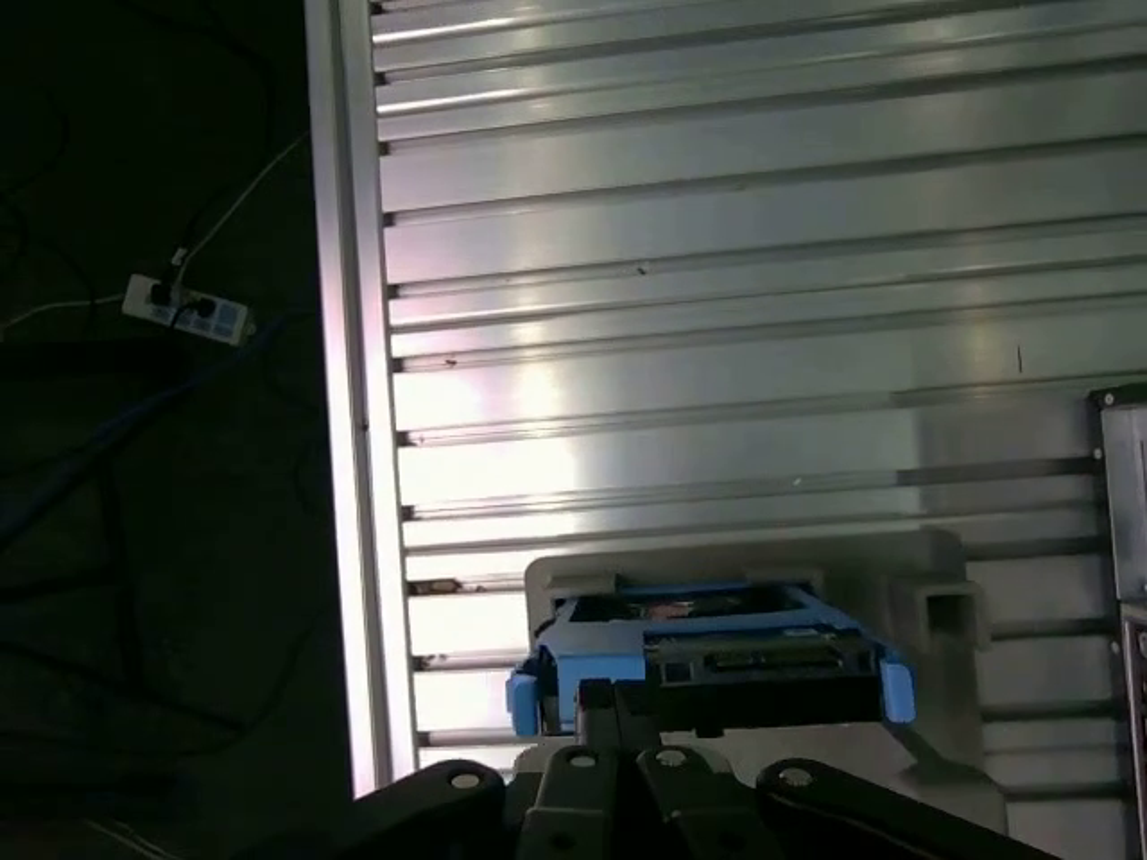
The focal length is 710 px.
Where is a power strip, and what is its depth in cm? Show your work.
Position in the image: (228, 323)
Opposite edges: (125, 293), (253, 329)
Apparent size = √((253 − 125)² + (329 − 293)²) = 133 px
Actual size ≈ 24.5 cm
Distance from the camera = focal length × actual size / apparent size = 710 × 24.5 / 133 = 130.8 cm
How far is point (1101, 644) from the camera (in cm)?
34.3
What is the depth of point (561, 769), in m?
0.108
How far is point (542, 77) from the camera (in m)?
0.380
